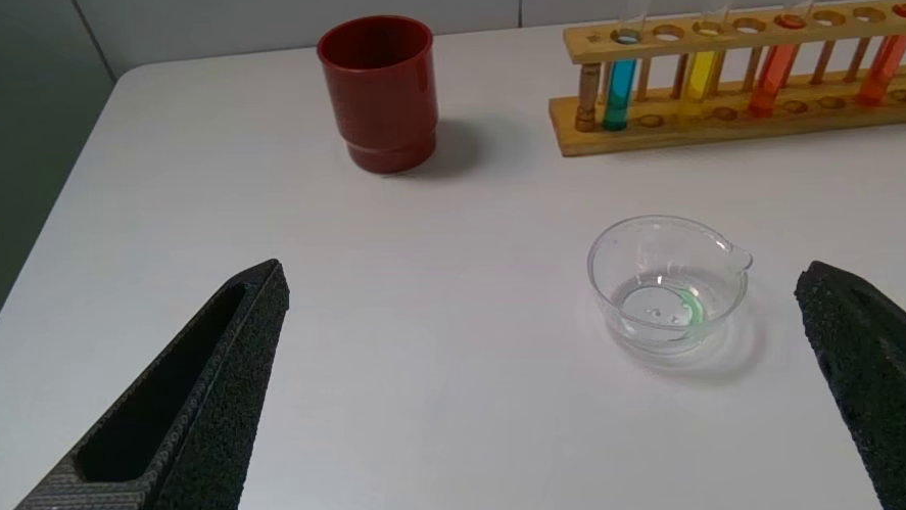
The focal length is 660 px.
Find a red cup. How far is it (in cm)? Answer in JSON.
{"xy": [381, 90], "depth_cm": 44.6}
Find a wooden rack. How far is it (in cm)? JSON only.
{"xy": [822, 70], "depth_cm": 51.7}
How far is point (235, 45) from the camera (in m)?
0.646
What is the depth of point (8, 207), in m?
0.783
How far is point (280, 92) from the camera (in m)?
0.584
